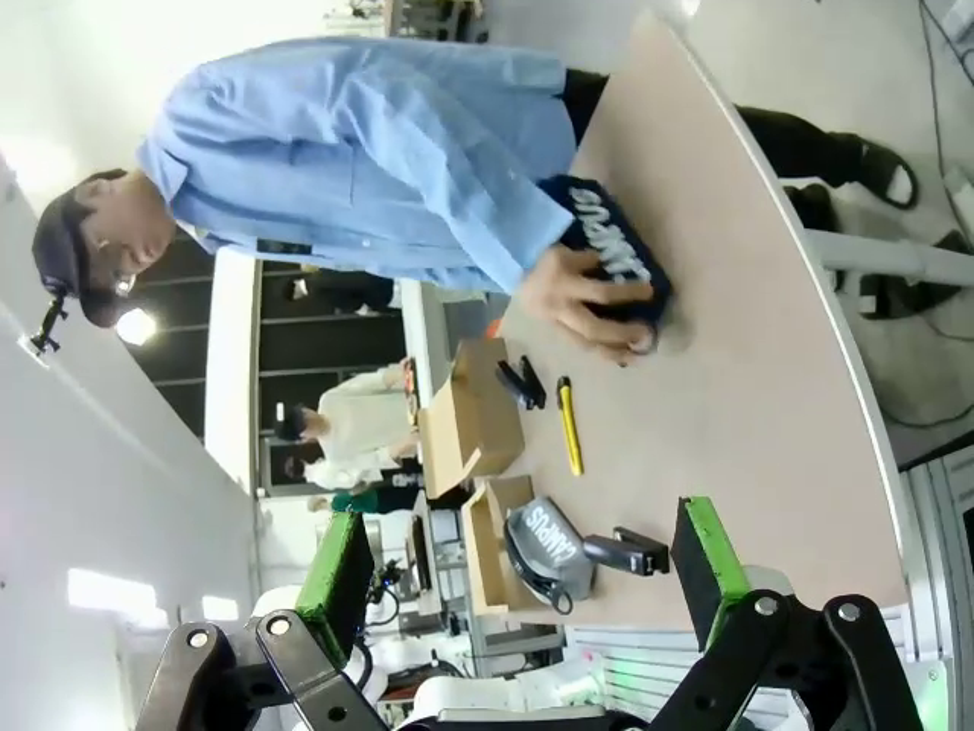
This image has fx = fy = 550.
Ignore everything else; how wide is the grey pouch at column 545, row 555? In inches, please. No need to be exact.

4 inches

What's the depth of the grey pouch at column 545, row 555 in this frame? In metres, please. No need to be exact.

0.79 metres

